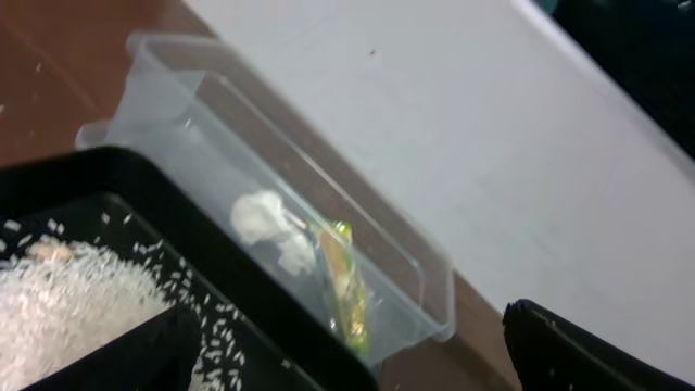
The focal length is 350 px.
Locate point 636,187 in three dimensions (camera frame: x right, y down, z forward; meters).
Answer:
(0.433, -0.014, 0.527)

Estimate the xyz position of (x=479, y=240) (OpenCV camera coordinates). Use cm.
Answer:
(22.4, 7.6, 61.1)

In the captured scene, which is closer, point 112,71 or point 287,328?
point 287,328

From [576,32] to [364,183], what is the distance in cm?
39.0

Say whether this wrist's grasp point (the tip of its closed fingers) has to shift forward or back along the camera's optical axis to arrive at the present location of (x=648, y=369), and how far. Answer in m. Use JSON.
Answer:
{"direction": "back", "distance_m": 0.036}

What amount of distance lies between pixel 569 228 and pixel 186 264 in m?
0.566

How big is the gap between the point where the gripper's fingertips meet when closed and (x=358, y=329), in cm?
19.9

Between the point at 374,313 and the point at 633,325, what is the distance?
57.2cm

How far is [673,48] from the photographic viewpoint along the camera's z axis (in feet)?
1.586

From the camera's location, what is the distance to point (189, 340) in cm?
9.0

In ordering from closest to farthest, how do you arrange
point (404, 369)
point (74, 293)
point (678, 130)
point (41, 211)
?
point (74, 293)
point (41, 211)
point (404, 369)
point (678, 130)

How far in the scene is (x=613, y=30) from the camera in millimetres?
496

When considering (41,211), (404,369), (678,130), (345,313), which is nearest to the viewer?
(41,211)

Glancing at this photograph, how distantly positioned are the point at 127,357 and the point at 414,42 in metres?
0.573

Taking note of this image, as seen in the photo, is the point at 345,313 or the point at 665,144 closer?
the point at 345,313

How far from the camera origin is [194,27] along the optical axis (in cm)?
59.2

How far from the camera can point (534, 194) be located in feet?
1.860

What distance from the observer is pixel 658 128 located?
50.4 cm

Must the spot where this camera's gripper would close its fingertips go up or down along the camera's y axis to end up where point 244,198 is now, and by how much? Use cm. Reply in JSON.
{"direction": "up", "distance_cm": 3.3}

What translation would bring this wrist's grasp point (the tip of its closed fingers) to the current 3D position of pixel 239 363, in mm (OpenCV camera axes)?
(-76, 82, 148)

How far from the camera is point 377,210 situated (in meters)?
0.596

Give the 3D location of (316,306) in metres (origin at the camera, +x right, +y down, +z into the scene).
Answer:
(-0.029, 0.094, 0.302)

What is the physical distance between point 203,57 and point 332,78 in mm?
304

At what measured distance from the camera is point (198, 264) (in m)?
0.270

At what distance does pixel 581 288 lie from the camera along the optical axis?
589mm

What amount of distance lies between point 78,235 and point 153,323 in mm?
202

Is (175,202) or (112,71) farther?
(112,71)
